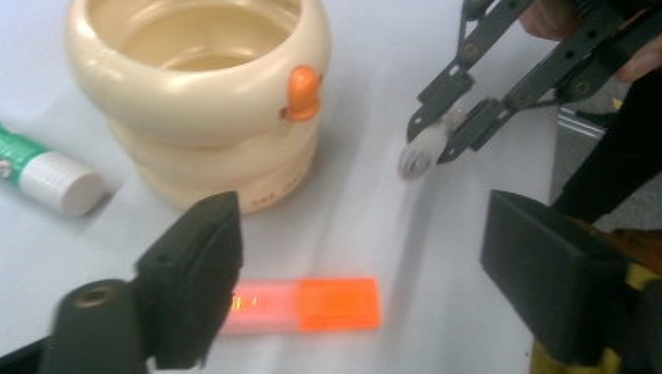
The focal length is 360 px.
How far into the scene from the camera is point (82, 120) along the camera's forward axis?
0.22 metres

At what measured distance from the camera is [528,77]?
15.9 centimetres

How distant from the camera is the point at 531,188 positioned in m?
0.24

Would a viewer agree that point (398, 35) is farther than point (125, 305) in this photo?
Yes

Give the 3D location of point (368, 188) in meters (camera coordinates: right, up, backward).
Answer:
(0.023, -0.001, -0.221)

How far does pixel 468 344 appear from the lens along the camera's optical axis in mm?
183

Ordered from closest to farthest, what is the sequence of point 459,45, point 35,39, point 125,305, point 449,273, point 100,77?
point 125,305 → point 100,77 → point 459,45 → point 449,273 → point 35,39

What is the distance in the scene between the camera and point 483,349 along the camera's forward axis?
18.3 centimetres

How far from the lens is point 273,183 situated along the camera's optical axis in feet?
0.60

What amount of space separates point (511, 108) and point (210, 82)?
0.13m

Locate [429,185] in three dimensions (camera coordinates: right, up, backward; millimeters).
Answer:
(62, 1, -227)

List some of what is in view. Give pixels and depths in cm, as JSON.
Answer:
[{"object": "pot", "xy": [198, 92], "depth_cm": 12.0}, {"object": "orange highlighter", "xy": [306, 306], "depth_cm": 16.9}]

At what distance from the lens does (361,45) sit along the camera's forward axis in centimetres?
28.4

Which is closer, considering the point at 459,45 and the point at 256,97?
the point at 256,97

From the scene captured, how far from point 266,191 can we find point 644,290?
149 mm

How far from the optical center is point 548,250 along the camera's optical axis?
2.97 inches

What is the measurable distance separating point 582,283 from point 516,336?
0.14m

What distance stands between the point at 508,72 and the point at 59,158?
30.7 centimetres
